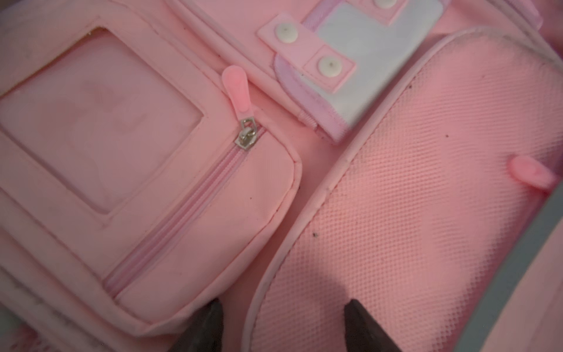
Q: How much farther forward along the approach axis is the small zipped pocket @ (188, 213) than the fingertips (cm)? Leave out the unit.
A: 1.5
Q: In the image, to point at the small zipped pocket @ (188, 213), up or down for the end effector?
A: up
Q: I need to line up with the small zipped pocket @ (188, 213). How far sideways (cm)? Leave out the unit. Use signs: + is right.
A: -4.4
